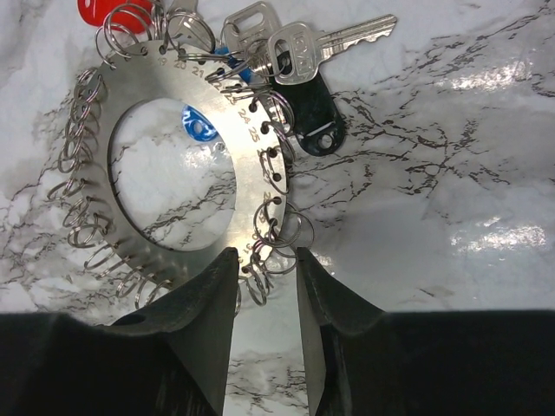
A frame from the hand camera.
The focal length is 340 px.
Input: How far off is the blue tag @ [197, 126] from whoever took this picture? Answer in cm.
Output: 17.6 cm
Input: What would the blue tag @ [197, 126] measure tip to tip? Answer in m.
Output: 0.021 m
